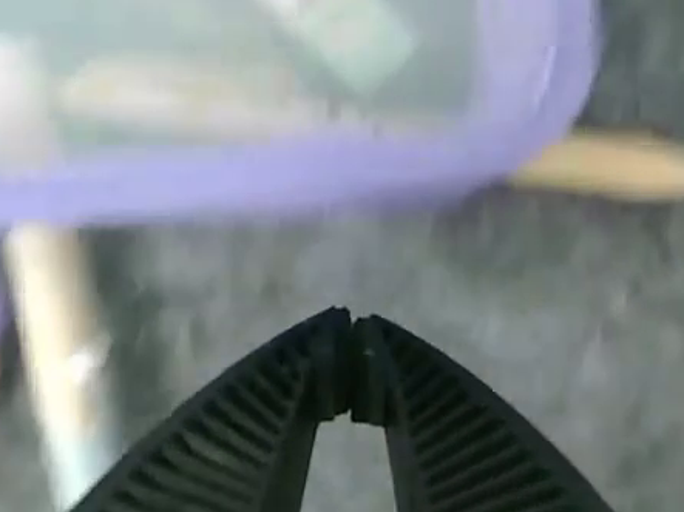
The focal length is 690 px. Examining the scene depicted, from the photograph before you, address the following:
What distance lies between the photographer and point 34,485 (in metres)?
0.173

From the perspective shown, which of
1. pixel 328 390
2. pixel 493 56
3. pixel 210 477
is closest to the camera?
pixel 210 477

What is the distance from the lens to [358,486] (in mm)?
167

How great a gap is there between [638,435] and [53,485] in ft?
0.448

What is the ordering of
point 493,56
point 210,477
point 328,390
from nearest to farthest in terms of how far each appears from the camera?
point 210,477 → point 328,390 → point 493,56

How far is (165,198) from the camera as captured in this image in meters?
0.153

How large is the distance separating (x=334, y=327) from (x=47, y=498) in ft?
0.311

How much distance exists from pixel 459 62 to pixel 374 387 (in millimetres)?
70

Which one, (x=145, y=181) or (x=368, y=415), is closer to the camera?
(x=368, y=415)

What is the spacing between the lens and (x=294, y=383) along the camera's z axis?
0.111m

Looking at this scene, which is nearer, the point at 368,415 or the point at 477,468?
the point at 477,468

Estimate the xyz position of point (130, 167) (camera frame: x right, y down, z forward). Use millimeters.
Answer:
(-45, -19, 153)

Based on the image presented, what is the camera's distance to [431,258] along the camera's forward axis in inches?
6.02

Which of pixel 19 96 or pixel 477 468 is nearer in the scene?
pixel 477 468

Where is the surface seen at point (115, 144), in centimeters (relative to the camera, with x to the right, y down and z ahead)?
(-4.8, -2.4, 15.3)

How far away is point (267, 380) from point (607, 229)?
0.270ft

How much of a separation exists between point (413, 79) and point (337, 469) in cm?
9.1

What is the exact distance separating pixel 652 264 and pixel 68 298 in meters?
0.126

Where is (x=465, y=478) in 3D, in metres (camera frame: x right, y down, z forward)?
(0.016, 0.029, 0.090)

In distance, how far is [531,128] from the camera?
0.144m

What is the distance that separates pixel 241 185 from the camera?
0.152m

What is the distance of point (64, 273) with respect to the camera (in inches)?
6.03

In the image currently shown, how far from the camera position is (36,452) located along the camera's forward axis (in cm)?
17.1
